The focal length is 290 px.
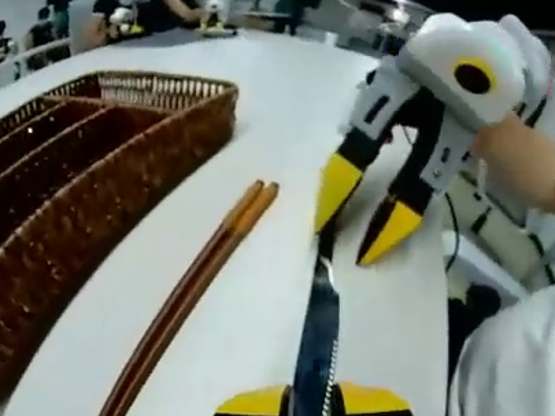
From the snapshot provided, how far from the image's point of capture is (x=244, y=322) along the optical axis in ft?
0.44

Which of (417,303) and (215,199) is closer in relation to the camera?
(417,303)

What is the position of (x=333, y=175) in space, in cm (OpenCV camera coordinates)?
(3.2, -1.9, 16.7)

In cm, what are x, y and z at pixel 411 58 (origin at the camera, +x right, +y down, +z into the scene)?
(7.5, -9.3, 14.2)

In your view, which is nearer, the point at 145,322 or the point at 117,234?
the point at 145,322

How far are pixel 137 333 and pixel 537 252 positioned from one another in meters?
2.21

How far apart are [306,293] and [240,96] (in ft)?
1.07

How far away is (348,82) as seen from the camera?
61.4cm

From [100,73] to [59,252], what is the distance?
0.32 m

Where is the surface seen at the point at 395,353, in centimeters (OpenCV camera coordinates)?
(6.3, 7.6, 13.1)

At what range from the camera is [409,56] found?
14.4 centimetres

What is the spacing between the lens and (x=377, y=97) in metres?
0.17

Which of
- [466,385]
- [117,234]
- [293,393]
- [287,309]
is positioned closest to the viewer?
[293,393]

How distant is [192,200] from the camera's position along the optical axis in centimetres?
19.9

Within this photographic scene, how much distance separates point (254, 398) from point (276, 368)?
0.04 metres

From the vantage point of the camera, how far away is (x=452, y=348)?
0.857 feet

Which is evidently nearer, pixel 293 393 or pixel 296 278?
pixel 293 393

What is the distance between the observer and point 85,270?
0.14 meters

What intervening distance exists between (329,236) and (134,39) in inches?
48.89

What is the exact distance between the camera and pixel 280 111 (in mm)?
364

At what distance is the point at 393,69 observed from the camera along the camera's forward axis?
166mm

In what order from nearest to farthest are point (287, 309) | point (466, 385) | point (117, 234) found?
point (287, 309) < point (117, 234) < point (466, 385)

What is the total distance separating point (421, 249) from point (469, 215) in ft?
5.04
